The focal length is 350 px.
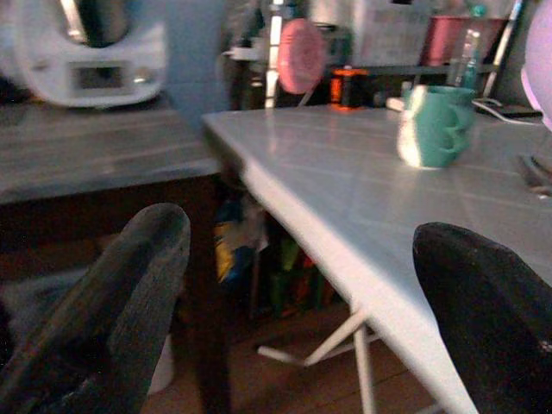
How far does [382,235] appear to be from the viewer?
12.00 inches

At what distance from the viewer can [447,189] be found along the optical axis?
394 millimetres

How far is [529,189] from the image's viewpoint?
15.43 inches

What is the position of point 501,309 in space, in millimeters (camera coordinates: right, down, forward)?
(41, 19, 65)

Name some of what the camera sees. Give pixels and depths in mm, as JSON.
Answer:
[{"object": "green mug", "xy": [436, 126], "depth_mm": 396}]

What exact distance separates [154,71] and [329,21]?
460 mm

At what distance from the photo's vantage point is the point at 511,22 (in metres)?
1.009

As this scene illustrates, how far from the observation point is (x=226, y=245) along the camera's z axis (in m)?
0.843

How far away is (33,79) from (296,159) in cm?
59.0

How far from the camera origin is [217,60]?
1.065 m

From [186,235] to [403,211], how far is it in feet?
0.945

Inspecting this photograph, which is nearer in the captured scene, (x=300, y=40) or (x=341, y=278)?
(x=341, y=278)

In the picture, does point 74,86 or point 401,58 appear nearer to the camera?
point 74,86

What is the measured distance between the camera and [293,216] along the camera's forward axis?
36.2 cm

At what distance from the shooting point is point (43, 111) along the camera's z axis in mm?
749

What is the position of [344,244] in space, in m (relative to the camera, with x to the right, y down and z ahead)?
(0.055, 0.032, 0.296)

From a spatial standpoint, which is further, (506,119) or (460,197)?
(506,119)

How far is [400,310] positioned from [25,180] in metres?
0.446
